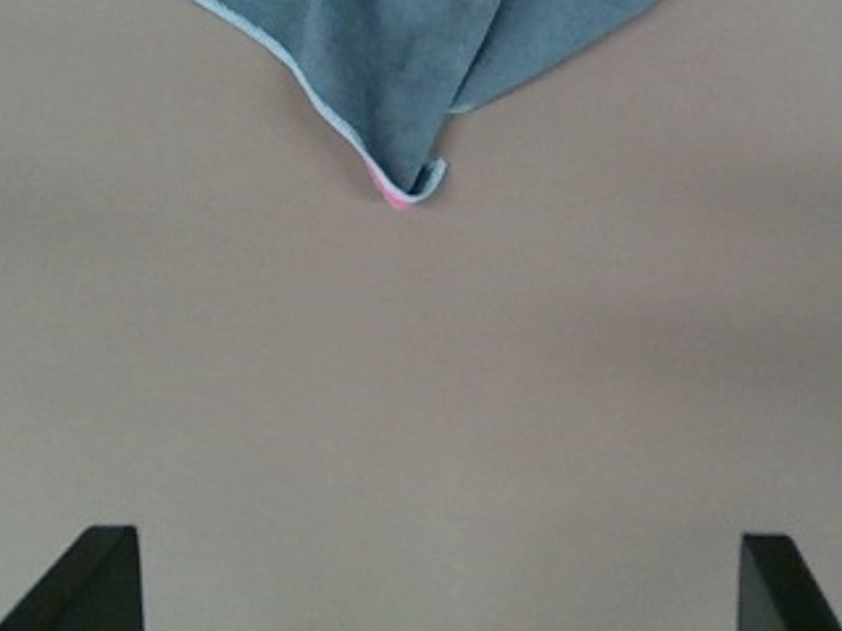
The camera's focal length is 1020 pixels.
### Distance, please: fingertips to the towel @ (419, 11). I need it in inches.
16.2

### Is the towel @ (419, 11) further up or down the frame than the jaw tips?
up

